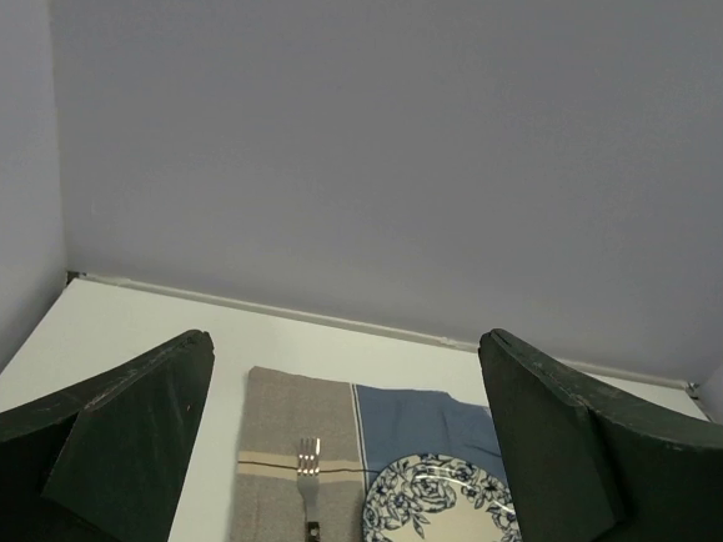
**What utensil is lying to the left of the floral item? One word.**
Fork

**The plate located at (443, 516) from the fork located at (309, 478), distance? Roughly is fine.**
16 cm

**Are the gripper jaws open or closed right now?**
Open, wide apart

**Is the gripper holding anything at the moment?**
No, nothing held

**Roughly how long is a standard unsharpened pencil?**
A standard unsharpened pencil is about 19 cm long.

